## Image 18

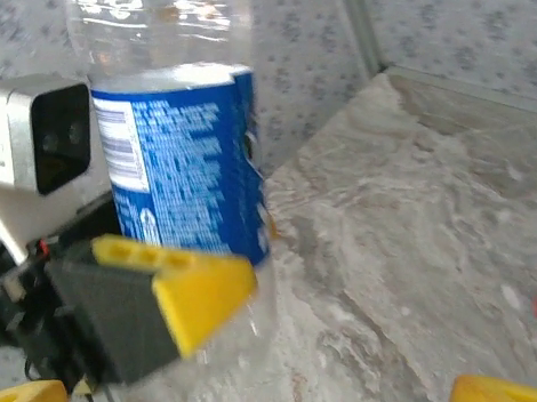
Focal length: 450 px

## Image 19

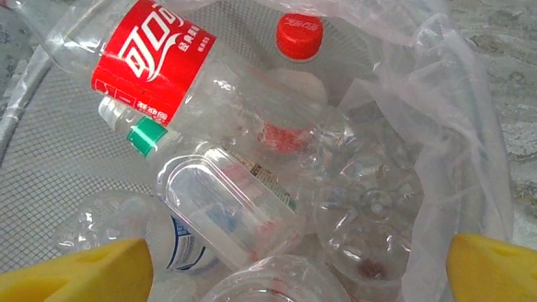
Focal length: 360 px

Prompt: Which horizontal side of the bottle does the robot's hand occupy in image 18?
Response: right

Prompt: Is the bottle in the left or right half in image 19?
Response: left

